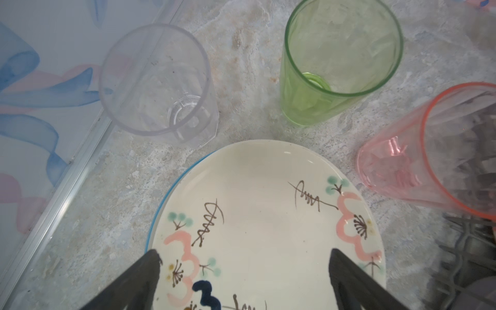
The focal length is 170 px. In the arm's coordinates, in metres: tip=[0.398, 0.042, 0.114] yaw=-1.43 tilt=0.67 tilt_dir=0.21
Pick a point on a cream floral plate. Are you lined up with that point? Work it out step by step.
Cream floral plate: at (254, 217)
Going straight down, the gripper lands at: (246, 232)
Offset right in the image ≈ 0.008 m
Offset up in the image ≈ 0.013 m
Image right, in the arm's axes = (cos(yaw), sin(yaw)) = (cos(-1.43), sin(-1.43)) = (0.140, -0.990)
Image up, in the arm's axes = (-sin(yaw), cos(yaw)) = (0.990, 0.140)
Move = offset right × image right + offset up × image up = 0.008 × (0.140, -0.990) + 0.013 × (0.990, 0.140) = (0.014, -0.006) m
Goal = tip + move = (0.398, 0.042) + (0.014, -0.006) = (0.412, 0.036) m
Distance to move = √(0.014² + (-0.006)²) = 0.015 m
Lined up (within 0.02 m)? 0.015 < 0.02, so yes
